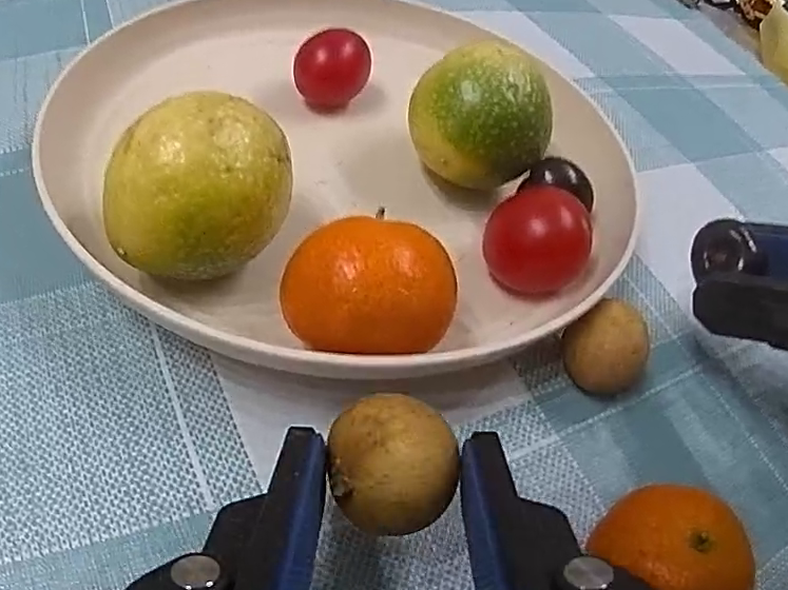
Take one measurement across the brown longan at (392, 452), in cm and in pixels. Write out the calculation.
Actual span ≈ 2.8 cm
Endpoints: (390, 393), (397, 536)
Span in pixels = sqrt((397 - 390)^2 + (536 - 393)^2) = 143 px
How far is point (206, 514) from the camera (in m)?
0.133
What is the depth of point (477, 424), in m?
0.163
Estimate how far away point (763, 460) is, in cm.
16.9
